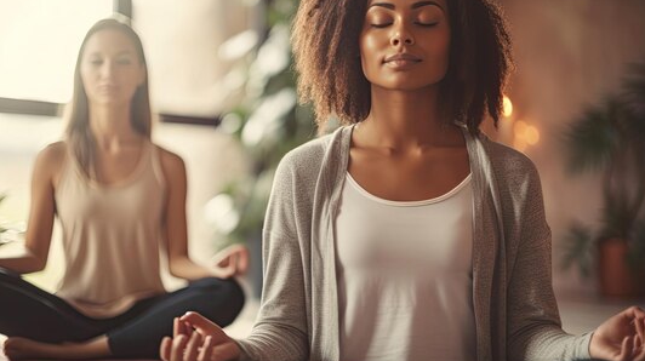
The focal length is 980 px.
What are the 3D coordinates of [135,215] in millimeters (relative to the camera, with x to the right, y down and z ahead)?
(-530, 98, 2760)

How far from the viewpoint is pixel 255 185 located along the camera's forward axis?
5267 mm

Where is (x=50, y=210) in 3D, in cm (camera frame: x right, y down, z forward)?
(-79, 9, 281)

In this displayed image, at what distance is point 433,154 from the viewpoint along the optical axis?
163 centimetres

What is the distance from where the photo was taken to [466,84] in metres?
1.63

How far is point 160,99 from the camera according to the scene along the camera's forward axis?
5679 millimetres

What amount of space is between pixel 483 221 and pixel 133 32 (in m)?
1.58

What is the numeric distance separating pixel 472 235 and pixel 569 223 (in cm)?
505

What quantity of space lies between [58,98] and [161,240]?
2.55 metres

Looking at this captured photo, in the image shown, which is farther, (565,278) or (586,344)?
(565,278)

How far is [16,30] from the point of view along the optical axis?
16.6ft

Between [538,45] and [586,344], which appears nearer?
[586,344]

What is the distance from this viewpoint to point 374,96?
1.66 m

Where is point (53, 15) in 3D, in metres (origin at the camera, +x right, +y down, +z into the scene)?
(-1.43, -0.88, 5.19)

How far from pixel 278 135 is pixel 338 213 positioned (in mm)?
3624

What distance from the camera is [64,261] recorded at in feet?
9.05

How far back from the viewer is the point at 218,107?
5.85m

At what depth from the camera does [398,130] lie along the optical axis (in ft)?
5.40

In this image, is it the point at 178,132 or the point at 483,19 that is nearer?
the point at 483,19

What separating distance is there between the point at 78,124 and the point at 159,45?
115 inches

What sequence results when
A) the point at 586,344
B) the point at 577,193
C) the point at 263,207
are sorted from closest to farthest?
the point at 586,344
the point at 263,207
the point at 577,193

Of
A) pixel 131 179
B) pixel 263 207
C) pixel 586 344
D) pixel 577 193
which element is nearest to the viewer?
pixel 586 344

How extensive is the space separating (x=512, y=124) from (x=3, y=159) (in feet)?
10.8
